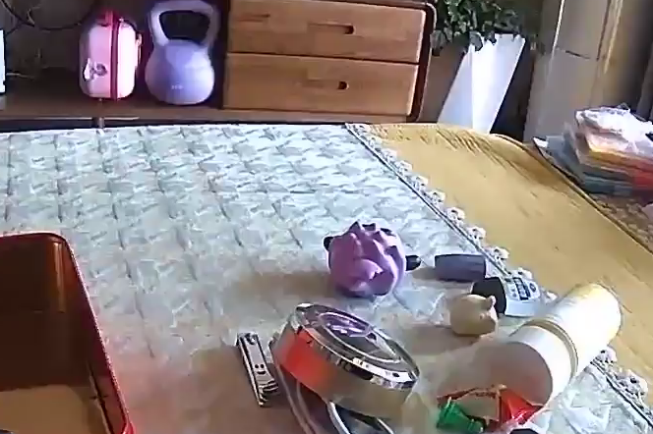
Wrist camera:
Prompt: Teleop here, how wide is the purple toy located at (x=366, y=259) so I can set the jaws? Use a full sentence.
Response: A gripper closing on the purple toy located at (x=366, y=259) needs an opening of about 5.2 cm.

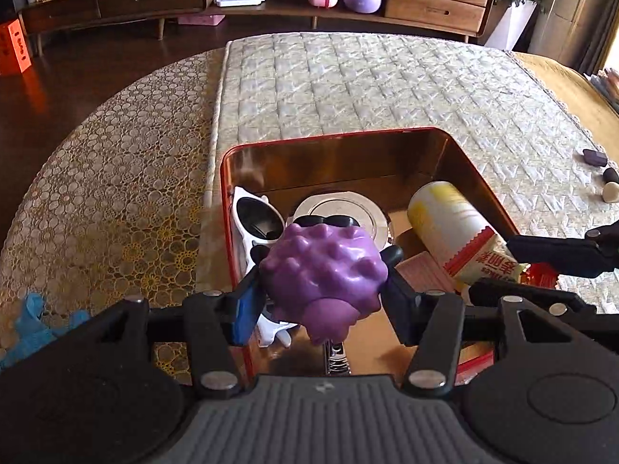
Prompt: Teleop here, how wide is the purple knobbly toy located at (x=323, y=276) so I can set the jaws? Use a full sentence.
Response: A gripper closing on the purple knobbly toy located at (x=323, y=276) needs an opening of about 4.5 cm.

